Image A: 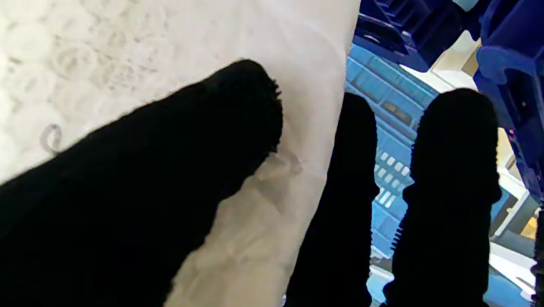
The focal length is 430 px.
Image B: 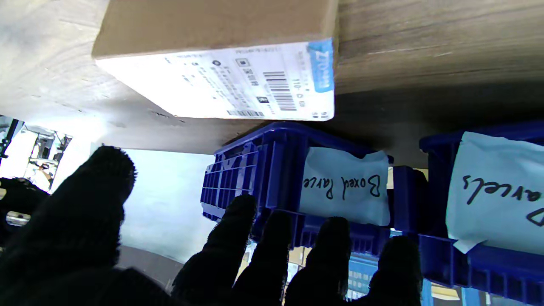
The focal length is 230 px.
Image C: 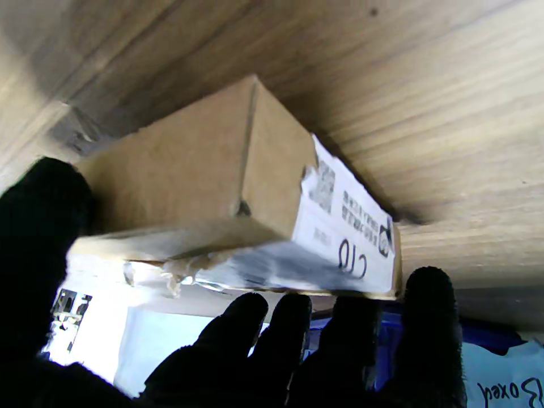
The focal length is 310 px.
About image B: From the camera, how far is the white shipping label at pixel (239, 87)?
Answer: 13.0 cm
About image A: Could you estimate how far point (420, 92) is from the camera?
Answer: 44.6 cm
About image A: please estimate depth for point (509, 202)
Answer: 39.4 cm
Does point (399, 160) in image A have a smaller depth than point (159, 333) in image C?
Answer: yes
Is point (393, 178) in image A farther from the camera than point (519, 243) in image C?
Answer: yes
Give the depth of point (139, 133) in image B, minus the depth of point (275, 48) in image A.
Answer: 38.5 cm
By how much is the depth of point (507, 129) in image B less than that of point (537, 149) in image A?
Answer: 10.6 cm
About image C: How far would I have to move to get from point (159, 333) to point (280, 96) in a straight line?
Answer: 96.8 cm
